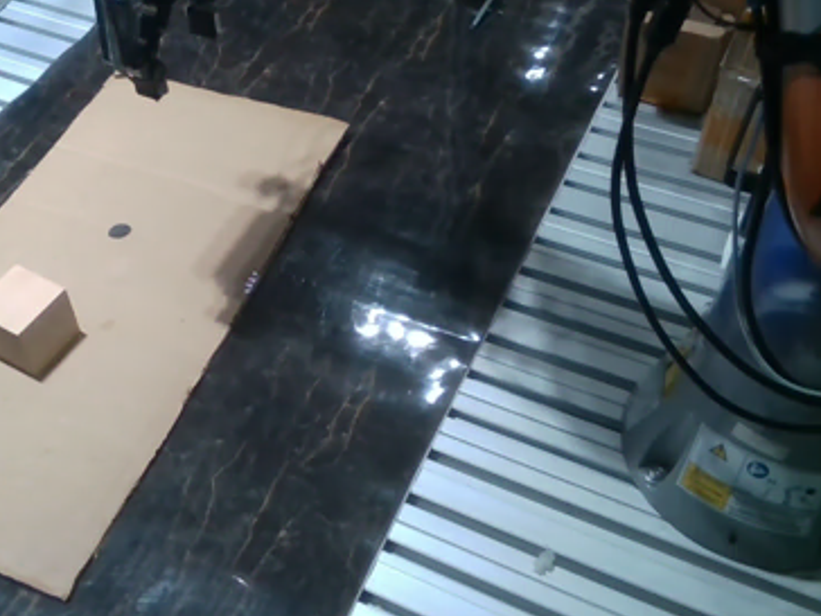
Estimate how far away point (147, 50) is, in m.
0.77
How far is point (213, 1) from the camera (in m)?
0.83
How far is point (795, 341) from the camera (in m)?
0.65
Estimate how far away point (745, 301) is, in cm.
67.9
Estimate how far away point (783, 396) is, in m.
0.66
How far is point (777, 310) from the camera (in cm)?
66.3
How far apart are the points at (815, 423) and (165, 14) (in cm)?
52.3
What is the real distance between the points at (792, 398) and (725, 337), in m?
0.06
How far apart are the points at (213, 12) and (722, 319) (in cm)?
45.3
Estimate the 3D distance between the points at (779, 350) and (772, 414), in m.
0.04
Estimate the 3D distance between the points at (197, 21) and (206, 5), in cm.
2.1
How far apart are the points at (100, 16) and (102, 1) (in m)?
0.01
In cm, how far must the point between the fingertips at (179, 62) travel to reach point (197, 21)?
4.4
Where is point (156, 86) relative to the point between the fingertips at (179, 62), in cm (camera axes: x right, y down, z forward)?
-1.2, 2.7, -3.9
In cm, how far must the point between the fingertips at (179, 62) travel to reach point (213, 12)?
4.9
